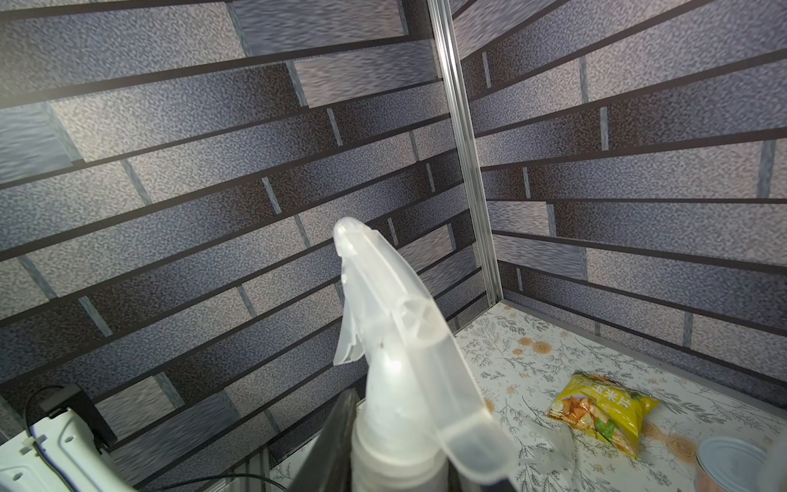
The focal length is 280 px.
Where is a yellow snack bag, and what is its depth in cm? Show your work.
Location: (599, 407)
Opposite edges: (591, 435), (616, 383)
Apparent size = √((616 − 591)² + (435 − 383)²) = 58 px
Actual size ≈ 9.6 cm
Depth = focal length × actual size / apparent size = 280 × 9.6 / 58 = 46.3 cm
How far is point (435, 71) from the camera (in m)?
0.692
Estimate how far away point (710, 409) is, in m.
0.438
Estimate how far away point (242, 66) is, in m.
0.498
